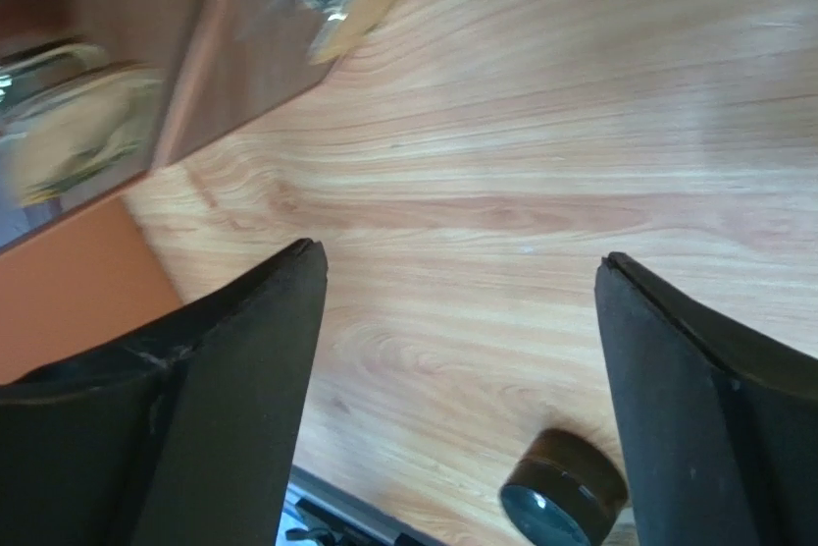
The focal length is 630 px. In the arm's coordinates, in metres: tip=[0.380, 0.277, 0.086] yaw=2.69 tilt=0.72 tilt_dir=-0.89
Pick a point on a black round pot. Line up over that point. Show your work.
Black round pot: at (562, 502)
Spot straight below the gripper: (586, 155)
Offset right in the picture ≈ 0.017 m (measured parallel to the ground, though from here the point appears left of the landing spot)
Offset up in the picture ≈ -0.141 m
Picture right, in the arm's axes = (cos(yaw), sin(yaw)) = (cos(2.69), sin(2.69)) = (-0.900, 0.436)
Picture up, in the arm's axes = (-sin(yaw), cos(yaw)) = (-0.436, -0.900)
Move = offset right · picture right + offset up · picture up = 0.017 · (-0.900, 0.436) + (-0.141) · (-0.436, -0.900) = (0.046, 0.134) m
Target = tip + move = (0.380, 0.277) + (0.046, 0.134) = (0.426, 0.411) m
Length of the move = √(0.046² + 0.134²) = 0.142 m
Lined up before the move (within 0.02 m)? 0.142 ≥ 0.02, so no
